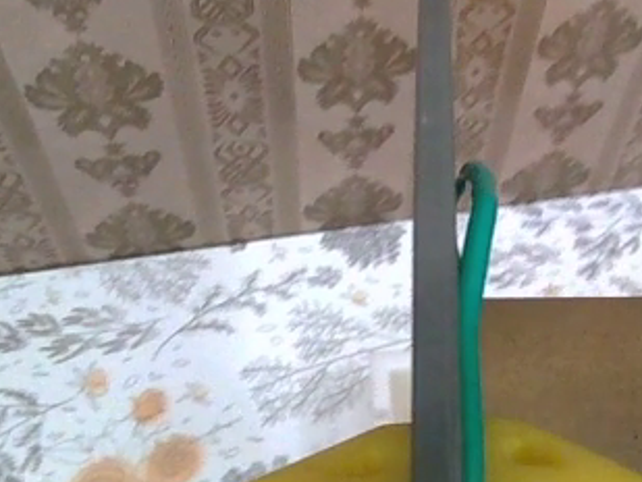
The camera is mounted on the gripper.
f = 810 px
The surface at (462, 474) and the surface at (277, 424): which of them is farther from the lens?
surface at (277, 424)
Camera-to-surface at (433, 366) range? Report lengths in centimeters.
6.8
Would the surface at (375, 61) be more than 100 centimeters from the camera in this shot? Yes or no?
no
depth from camera for the surface at (431, 256)
Report lengths in centimeters.
7.5
What is the distance between the camera and the surface at (96, 165)? Report lengths in centimeters.
49.2
